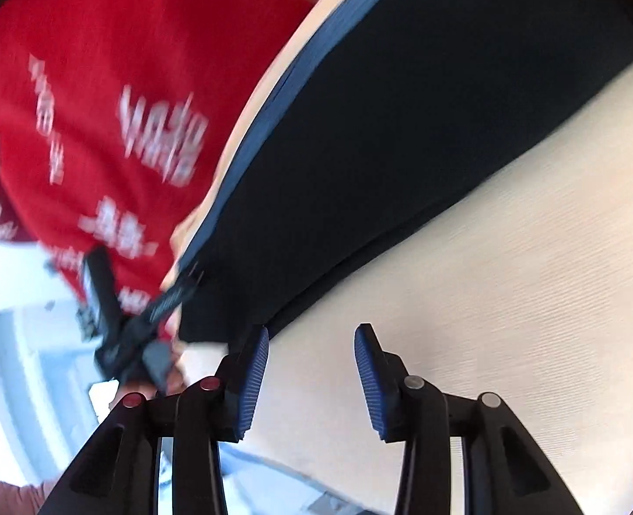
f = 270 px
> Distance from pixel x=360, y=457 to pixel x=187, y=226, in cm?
51.6
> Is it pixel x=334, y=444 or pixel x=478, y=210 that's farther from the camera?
pixel x=334, y=444
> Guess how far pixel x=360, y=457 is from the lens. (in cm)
17.2
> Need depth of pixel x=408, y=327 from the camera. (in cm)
13.7
